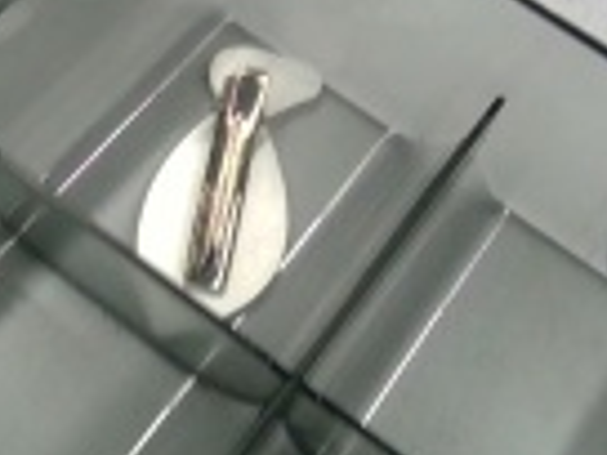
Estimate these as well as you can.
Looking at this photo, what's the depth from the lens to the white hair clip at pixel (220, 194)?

roughly 0.164 metres

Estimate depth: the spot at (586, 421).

roughly 0.164 metres

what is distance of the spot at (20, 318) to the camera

roughly 0.150 metres

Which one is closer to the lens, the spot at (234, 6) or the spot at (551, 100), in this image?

the spot at (551, 100)

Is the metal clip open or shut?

The metal clip looks shut.

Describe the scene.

A blurry close-up shows a grey, ridged surface with pale lines running diagonally across it. A flat white piece with a shiny metal clip on it lies near the upper left. Dark, thin edges cross in the lower part of the view.

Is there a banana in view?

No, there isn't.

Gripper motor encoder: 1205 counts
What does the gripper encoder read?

The gripper motor encoder reads 1205 counts.

